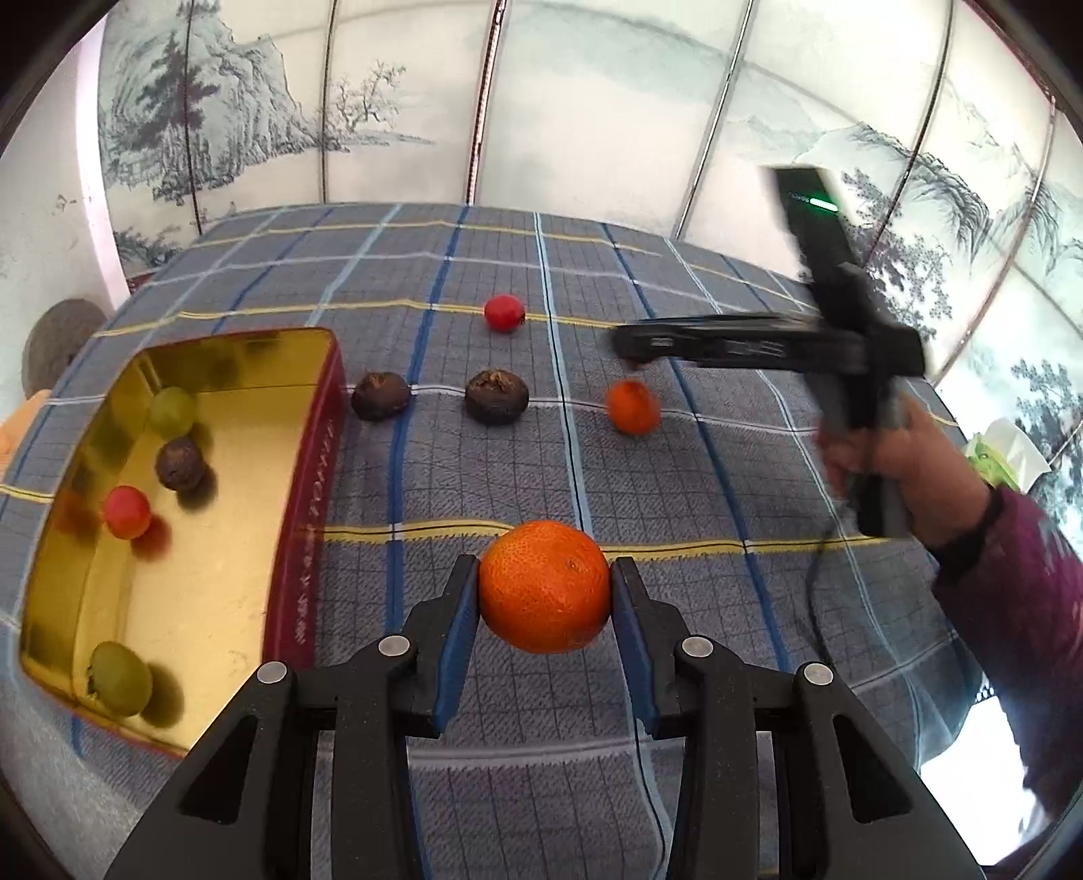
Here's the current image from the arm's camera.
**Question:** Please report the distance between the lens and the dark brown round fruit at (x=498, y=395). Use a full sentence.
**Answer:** From the lens, the dark brown round fruit at (x=498, y=395) is about 25.0 cm away.

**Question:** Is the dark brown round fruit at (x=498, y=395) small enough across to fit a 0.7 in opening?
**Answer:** no

